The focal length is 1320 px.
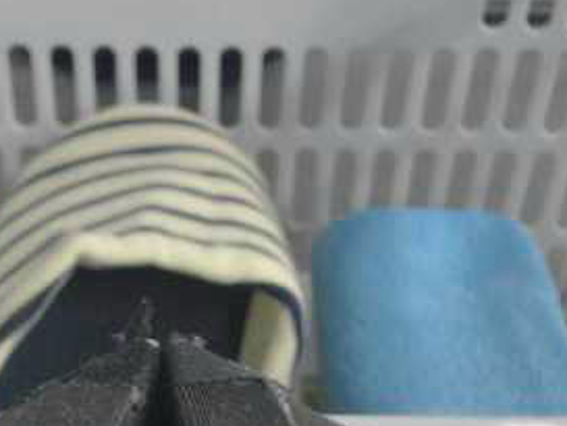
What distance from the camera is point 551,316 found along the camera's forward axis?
43.3cm

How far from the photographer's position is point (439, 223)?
0.465 metres

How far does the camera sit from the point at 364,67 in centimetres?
48.8

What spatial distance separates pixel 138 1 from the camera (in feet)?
1.515

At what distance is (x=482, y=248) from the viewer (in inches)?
18.03

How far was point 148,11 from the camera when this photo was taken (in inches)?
18.29
